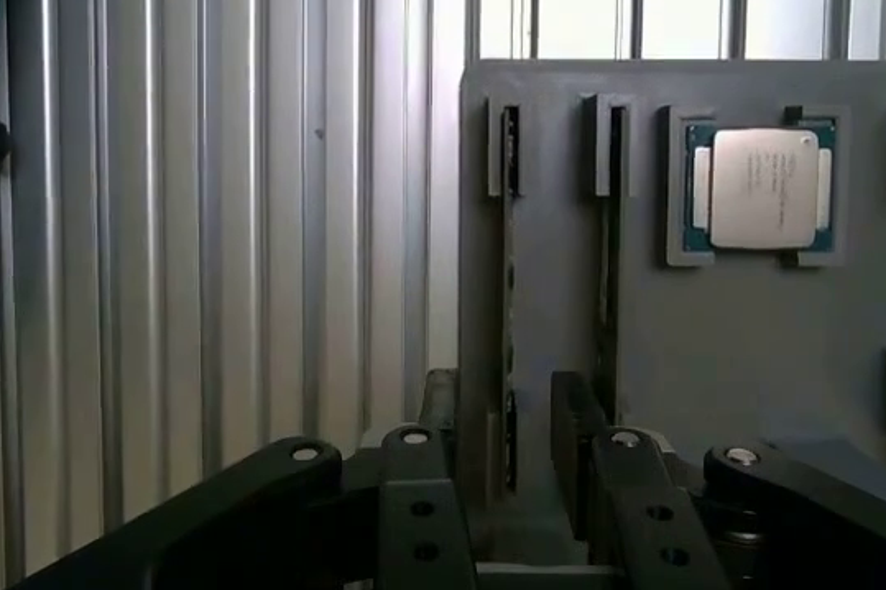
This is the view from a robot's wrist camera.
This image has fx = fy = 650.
[request] What depth would a depth sensor at the camera report for the processor chip @ x=766, y=184?
[reply] Approx. 0.227 meters
[request] Is the processor chip @ x=766, y=184 more than 0.02 meters wide, edge to edge? (Y/N)
[reply] Y
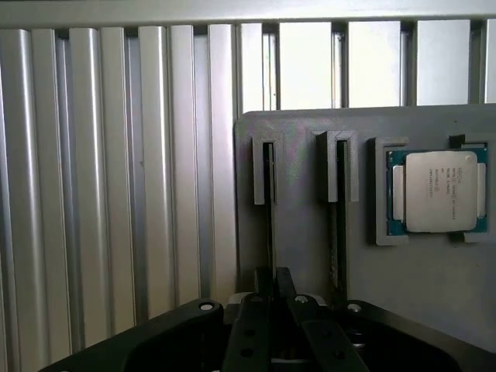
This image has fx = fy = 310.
[request] What depth would a depth sensor at the camera report for the grey holder block @ x=381, y=143?
[reply] Approx. 0.159 meters
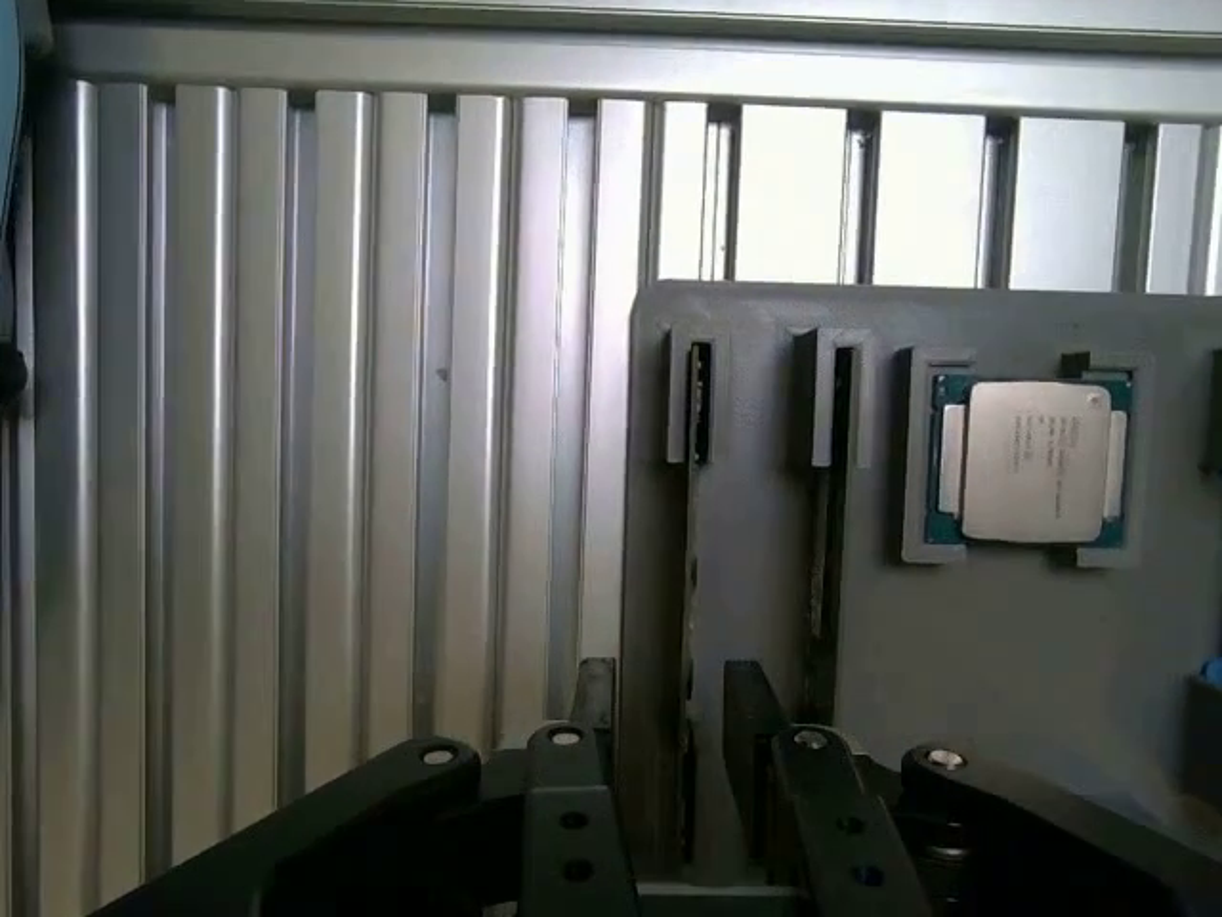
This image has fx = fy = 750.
[request] What depth would a depth sensor at the camera report for the grey holder block @ x=923, y=362?
[reply] Approx. 0.199 meters
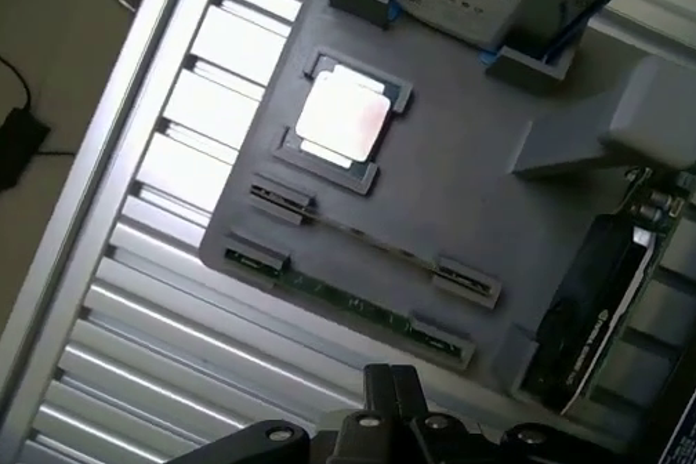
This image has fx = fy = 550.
[request] What depth would a depth sensor at the camera report for the processor chip @ x=343, y=116?
[reply] Approx. 0.289 meters
